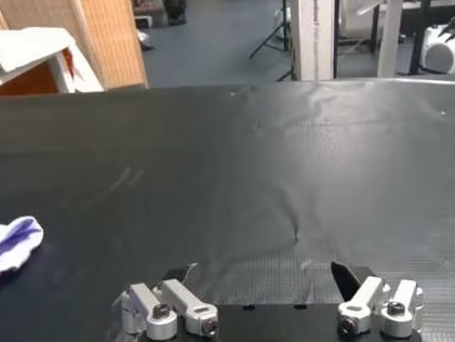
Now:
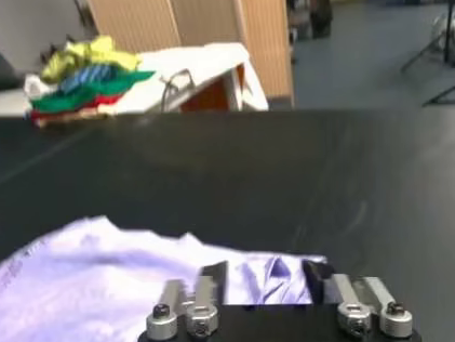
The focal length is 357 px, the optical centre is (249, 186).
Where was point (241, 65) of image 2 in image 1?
[66, 50]
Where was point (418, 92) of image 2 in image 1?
[264, 78]
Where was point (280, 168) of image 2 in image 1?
[63, 145]
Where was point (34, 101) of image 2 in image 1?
out of view
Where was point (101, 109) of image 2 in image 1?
out of view
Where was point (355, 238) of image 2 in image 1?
[109, 196]
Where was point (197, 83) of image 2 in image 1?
[8, 68]
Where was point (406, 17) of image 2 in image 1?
[255, 8]
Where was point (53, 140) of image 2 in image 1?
out of view
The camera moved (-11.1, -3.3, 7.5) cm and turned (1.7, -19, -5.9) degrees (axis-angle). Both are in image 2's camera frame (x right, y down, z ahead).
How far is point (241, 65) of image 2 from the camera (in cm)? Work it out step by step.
Match in image 1: (66, 50)
Lens distortion: small
Without the rotation = (66, 50) rotated by (-1.7, 19, 5.9) degrees = (211, 64)
Parallax in x = 211 - 241 = -30 px
Pixels from centre = 211 - 249 = -38 px
Depth = (focal length · move right - pixels from centre · move ahead) / parallax = (357 · (-11.1) - (-38) · 7.5) / (-30) = (-3962.7 - (-285)) / (-30) = -3677.7 / (-30) = 122.6 cm
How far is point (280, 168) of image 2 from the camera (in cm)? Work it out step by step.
Match in image 1: (63, 145)
Lens distortion: small
Without the rotation = (63, 145) rotated by (-1.7, 19, 5.9) degrees = (200, 148)
Parallax in x = 200 - 280 = -80 px
Pixels from centre = 200 - 249 = -49 px
Depth = (focal length · move right - pixels from centre · move ahead) / parallax = (357 · (-11.1) - (-49) · 7.5) / (-80) = (-3962.7 - (-367.5)) / (-80) = -3595.2 / (-80) = 44.9 cm
